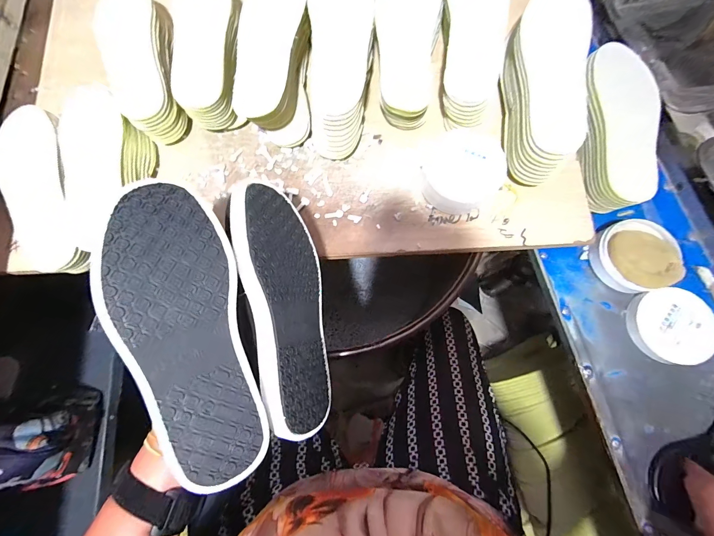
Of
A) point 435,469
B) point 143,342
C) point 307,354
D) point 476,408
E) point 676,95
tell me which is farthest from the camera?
point 676,95

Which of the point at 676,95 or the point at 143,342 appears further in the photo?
the point at 676,95

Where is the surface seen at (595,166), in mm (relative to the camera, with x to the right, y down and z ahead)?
(343, -145, 442)

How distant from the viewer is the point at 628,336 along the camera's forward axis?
441 millimetres

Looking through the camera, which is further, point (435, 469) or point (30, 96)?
point (30, 96)

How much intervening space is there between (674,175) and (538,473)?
1.924ft

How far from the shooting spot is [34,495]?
0.568m

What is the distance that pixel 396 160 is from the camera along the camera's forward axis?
458mm

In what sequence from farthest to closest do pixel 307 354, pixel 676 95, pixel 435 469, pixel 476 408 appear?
pixel 676 95 > pixel 476 408 > pixel 435 469 > pixel 307 354

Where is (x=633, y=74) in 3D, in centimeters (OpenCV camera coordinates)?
(41.4, -29.1, 46.1)

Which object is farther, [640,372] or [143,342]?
[640,372]

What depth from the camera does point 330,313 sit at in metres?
0.839

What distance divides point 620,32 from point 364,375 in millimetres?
951

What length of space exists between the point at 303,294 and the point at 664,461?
516 mm

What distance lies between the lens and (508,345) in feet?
3.306

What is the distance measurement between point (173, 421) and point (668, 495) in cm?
57.7

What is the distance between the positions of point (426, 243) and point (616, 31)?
556 mm

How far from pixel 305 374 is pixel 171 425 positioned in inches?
4.37

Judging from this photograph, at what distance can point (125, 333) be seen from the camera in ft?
0.750

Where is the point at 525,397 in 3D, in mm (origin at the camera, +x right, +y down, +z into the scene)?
(357, 276, 653)

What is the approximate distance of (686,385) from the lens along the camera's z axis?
427mm

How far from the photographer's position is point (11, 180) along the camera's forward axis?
41.6 centimetres

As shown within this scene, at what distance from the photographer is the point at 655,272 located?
0.413 m
